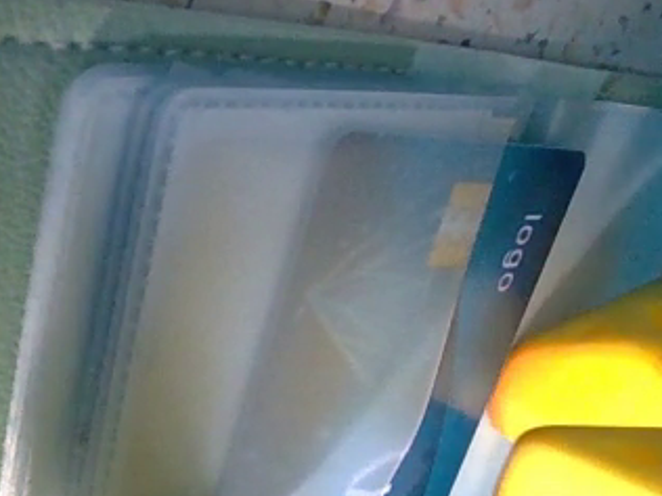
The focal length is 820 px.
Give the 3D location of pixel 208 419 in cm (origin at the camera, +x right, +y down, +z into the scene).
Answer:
(-1.3, 1.8, 8.4)

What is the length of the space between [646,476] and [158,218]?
0.216ft

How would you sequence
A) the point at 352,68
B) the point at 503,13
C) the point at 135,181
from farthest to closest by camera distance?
the point at 503,13
the point at 352,68
the point at 135,181

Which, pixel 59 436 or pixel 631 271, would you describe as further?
pixel 631 271

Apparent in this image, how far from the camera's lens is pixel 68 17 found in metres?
0.06

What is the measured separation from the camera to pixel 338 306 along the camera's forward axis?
9.2 cm

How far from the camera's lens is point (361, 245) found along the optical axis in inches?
3.56

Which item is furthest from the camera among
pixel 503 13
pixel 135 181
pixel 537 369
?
pixel 537 369

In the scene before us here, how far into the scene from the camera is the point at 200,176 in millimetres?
69

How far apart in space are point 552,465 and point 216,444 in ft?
0.15

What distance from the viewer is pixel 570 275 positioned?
5.44 inches

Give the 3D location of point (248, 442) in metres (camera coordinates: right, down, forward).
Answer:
(-0.009, 0.022, 0.090)

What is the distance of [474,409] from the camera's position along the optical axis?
13.1cm

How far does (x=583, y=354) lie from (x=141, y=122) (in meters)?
0.09

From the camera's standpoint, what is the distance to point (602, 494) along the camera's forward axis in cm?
10.2

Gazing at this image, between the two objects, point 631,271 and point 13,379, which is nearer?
point 13,379

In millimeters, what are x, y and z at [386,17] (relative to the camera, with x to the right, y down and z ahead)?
(6, -26, 93)

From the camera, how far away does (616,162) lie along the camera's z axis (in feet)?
0.44

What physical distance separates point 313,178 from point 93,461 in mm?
35

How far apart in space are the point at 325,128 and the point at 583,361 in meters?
0.07

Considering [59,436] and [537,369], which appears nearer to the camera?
[59,436]

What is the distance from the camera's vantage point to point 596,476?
102 mm
